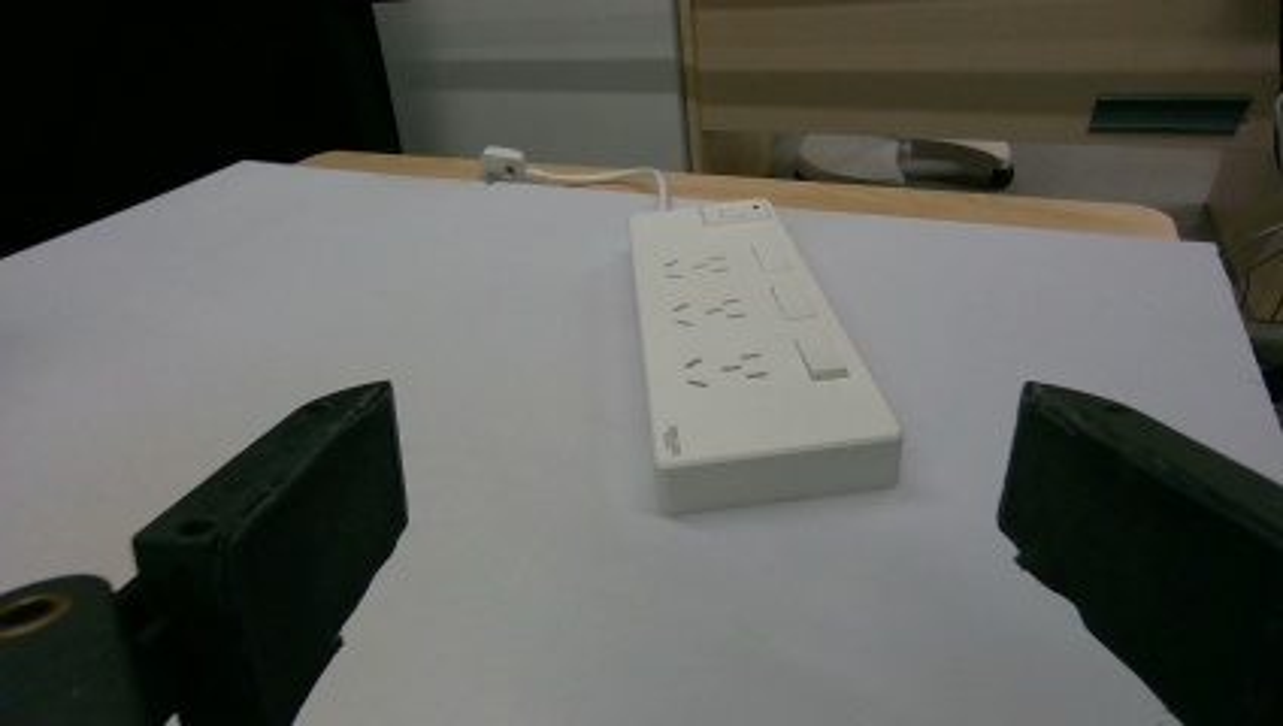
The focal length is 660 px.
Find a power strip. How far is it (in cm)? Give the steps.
Pixel: (757, 364)
Opposite edges: (645, 364), (849, 340)
Size in the image = sqrt((849 - 645)^2 + (364 - 340)^2) = 205 px
Real size: about 8.3 cm
Depth = focal length * real size / size in the image = 660 * 8.3 / 205 = 26.7 cm
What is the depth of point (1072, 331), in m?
0.293
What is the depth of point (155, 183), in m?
1.130
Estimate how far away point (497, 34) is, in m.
1.599
